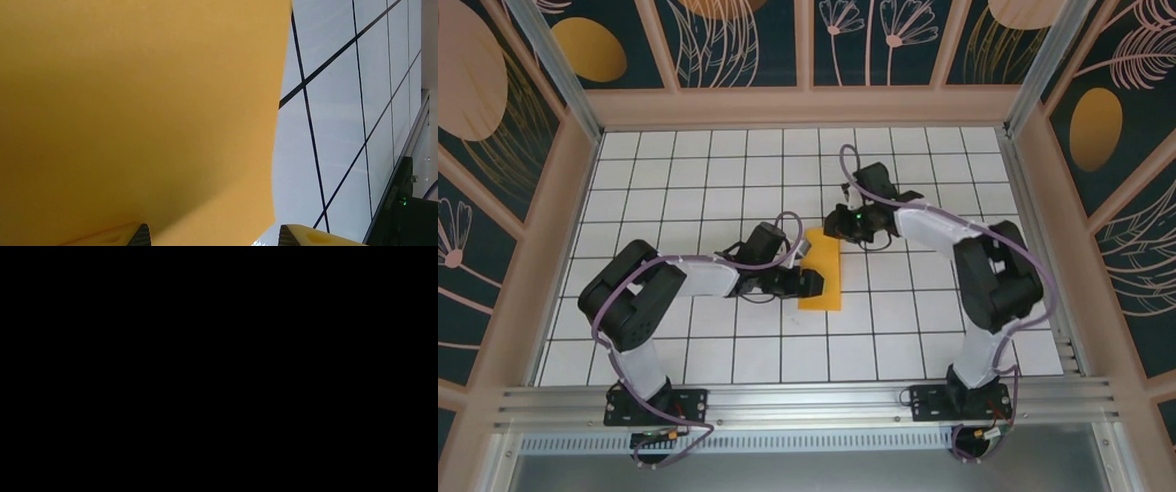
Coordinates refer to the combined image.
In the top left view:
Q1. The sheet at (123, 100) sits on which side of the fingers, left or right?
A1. Left

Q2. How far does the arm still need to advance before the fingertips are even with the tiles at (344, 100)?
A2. 14.8 cm

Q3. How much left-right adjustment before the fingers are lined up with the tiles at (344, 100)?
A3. Right: 10.4 cm

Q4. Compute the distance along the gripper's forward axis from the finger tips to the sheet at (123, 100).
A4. 1.4 cm

